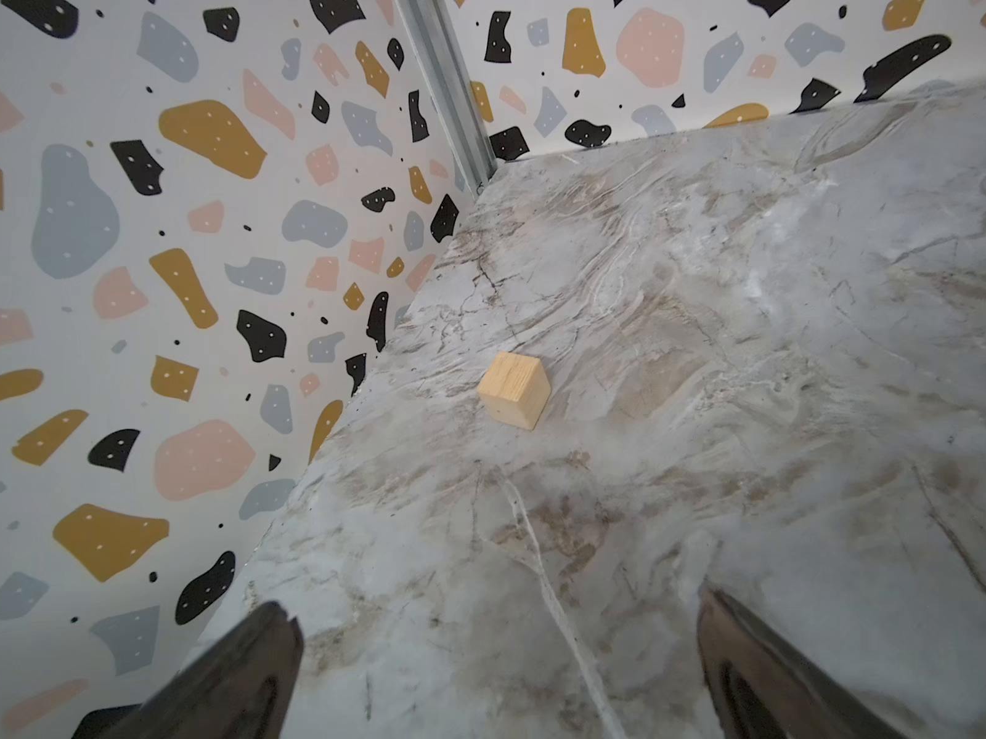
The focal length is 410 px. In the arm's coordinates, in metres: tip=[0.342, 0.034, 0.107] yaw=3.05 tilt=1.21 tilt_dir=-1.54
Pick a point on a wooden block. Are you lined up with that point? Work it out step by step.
Wooden block: pixel (514, 386)
Spot straight below the gripper: (575, 685)
Gap right in the image ≈ -0.012 m
Gap up in the image ≈ 0.129 m
Image right, in the arm's axes = (cos(yaw), sin(yaw)) = (cos(3.05), sin(3.05)) = (-0.996, 0.091)
Image up, in the arm's axes = (-sin(yaw), cos(yaw)) = (-0.091, -0.996)
Move = gap right × image right + gap up × image up = -0.012 × (-0.996, 0.091) + 0.129 × (-0.091, -0.996) = (0.000, -0.130) m
New position = tip + move = (0.342, 0.034) + (0.000, -0.130) = (0.342, -0.096) m
Distance to move = √(0.000² + (-0.130)²) = 0.130 m
Lined up (within 0.02 m)? 0.130 ≥ 0.02, so no
